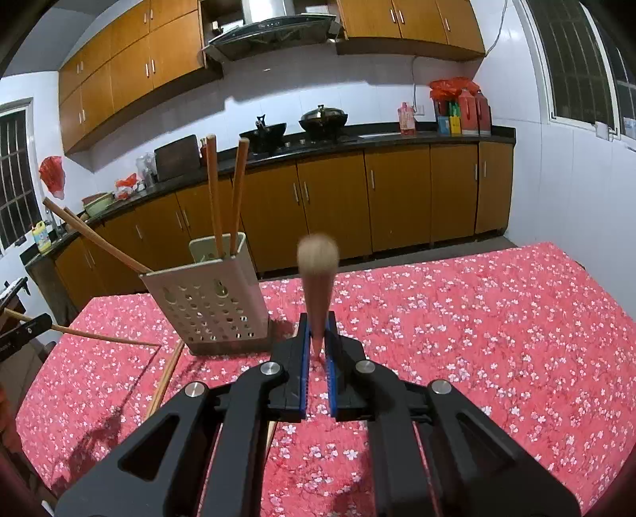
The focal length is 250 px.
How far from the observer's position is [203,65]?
3.542 feet

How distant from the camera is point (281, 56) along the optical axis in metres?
1.38

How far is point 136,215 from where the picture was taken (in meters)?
1.32

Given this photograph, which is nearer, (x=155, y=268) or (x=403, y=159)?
(x=403, y=159)

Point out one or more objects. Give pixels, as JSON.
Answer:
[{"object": "chopstick", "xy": [318, 278]}]

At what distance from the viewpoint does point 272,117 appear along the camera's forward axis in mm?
1616

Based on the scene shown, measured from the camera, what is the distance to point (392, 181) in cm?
134.5

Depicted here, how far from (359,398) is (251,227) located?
145.1 cm

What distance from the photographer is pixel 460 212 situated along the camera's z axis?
57.31 inches

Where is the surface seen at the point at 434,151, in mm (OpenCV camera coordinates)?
(700, -641, 1254)

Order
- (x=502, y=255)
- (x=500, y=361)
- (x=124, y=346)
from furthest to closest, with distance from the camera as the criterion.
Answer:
1. (x=502, y=255)
2. (x=124, y=346)
3. (x=500, y=361)

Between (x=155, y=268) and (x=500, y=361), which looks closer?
(x=500, y=361)

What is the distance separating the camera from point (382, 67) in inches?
56.53

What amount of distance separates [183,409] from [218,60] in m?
2.05

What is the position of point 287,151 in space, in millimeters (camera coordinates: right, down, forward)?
(-173, -617, 1318)

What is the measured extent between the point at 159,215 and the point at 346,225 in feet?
3.98

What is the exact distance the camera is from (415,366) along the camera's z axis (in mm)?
244

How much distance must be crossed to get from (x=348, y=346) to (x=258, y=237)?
1.44 metres
